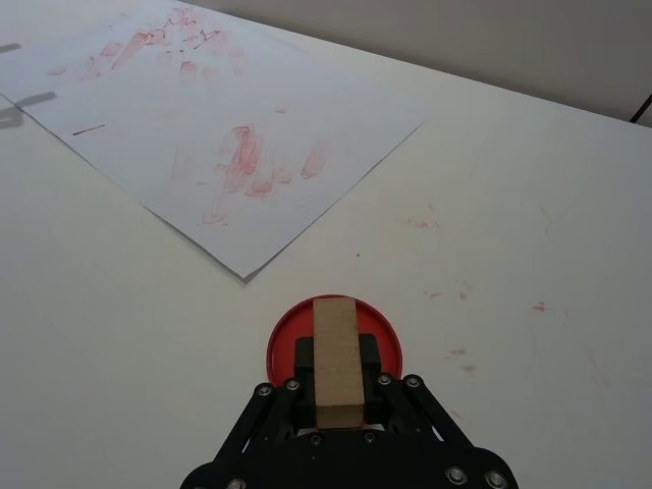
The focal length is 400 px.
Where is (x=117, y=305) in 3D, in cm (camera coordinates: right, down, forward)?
(-10.9, 3.1, 20.6)

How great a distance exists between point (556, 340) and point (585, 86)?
23.9cm

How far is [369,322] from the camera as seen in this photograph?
198mm

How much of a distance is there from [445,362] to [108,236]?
198 mm

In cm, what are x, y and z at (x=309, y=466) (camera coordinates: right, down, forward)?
(-0.5, 5.6, 10.1)

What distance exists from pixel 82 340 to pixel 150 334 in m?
0.03

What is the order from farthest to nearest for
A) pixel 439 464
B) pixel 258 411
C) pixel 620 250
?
pixel 620 250 → pixel 258 411 → pixel 439 464

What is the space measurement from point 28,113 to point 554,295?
362 mm

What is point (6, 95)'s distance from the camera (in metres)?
0.28

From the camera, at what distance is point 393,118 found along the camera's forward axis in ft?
0.99

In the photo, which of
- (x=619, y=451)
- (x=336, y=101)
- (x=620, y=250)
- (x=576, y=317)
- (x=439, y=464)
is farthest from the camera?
(x=336, y=101)

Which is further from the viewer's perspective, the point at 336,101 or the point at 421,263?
the point at 336,101

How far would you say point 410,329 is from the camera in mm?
209

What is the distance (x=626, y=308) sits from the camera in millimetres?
226

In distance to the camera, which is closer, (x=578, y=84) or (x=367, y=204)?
(x=367, y=204)

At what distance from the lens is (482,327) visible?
21.3cm

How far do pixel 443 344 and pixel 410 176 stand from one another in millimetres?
118

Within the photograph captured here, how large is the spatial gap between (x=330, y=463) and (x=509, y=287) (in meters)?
0.17

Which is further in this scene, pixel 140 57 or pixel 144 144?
pixel 140 57

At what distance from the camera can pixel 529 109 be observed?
32.3cm

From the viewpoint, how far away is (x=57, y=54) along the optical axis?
0.31 meters

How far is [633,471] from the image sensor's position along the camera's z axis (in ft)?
0.58

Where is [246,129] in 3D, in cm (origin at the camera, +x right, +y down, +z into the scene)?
(-5.8, -8.2, 28.4)
